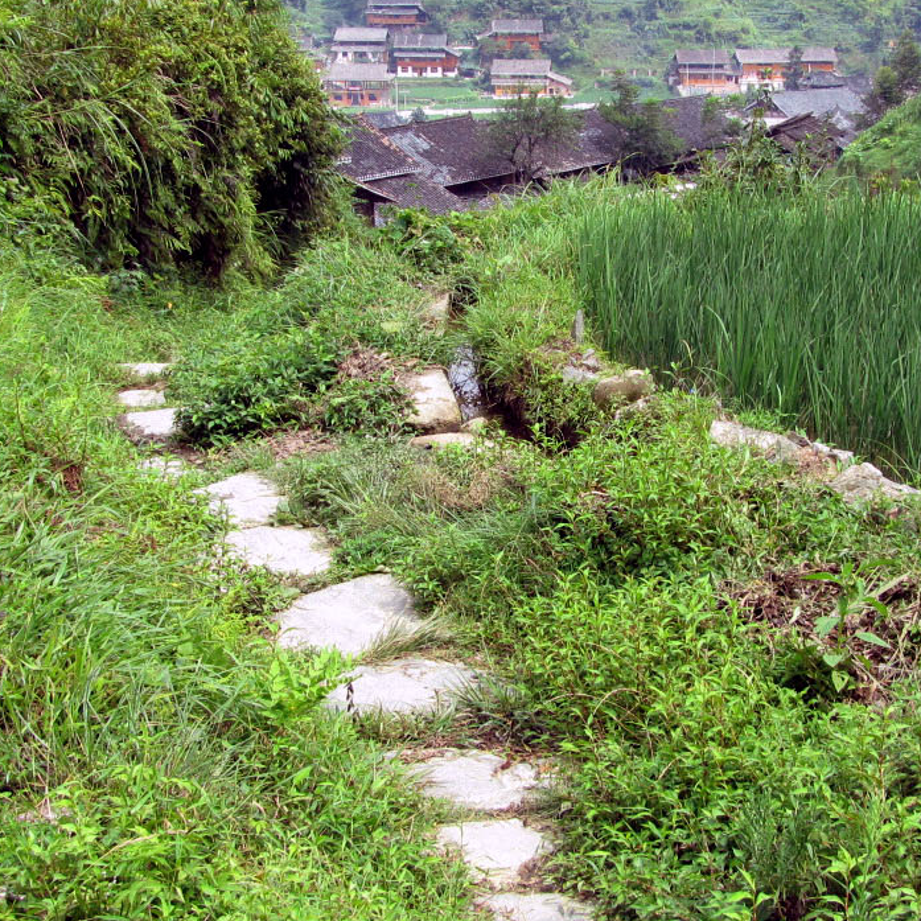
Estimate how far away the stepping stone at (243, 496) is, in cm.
442.2
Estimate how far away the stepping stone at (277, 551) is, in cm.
389.8
